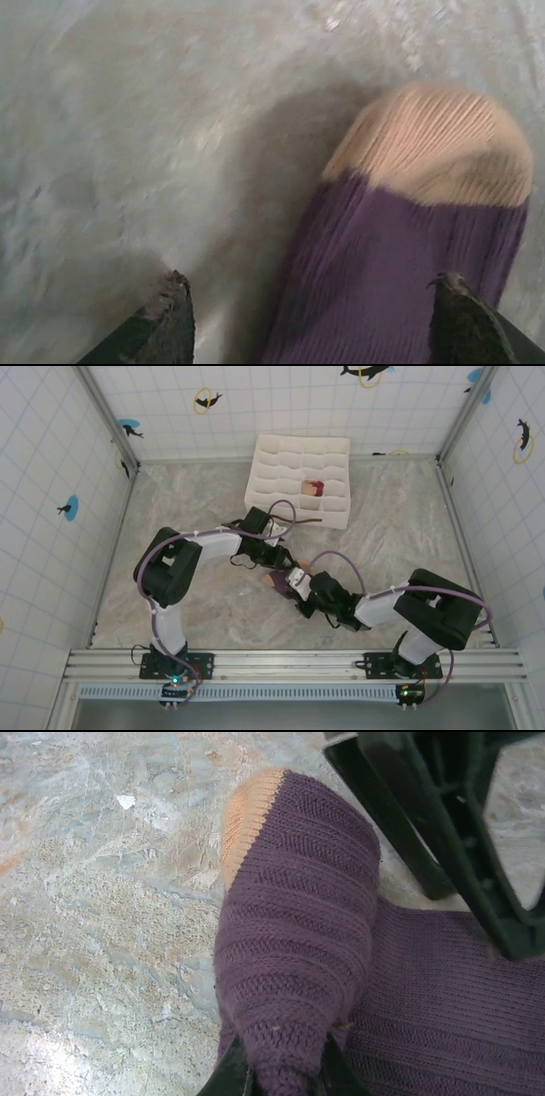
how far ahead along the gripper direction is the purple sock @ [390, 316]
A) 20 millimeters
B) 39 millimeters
A
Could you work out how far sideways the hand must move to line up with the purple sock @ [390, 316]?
Right 20 millimeters.
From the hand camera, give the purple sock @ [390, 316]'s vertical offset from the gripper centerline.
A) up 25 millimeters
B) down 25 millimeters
B
